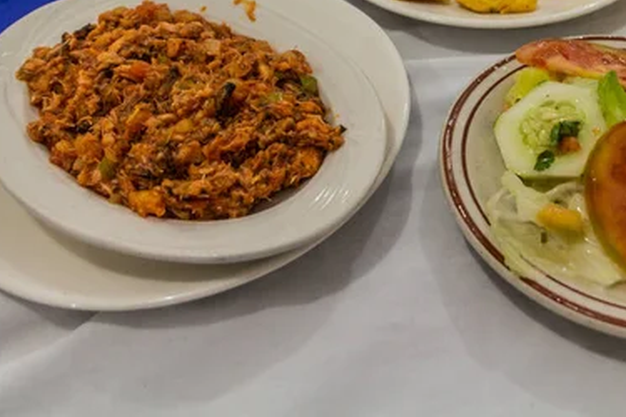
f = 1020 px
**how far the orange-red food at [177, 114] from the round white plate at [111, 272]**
81 millimeters

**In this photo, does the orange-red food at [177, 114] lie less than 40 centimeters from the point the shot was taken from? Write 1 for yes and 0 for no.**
0

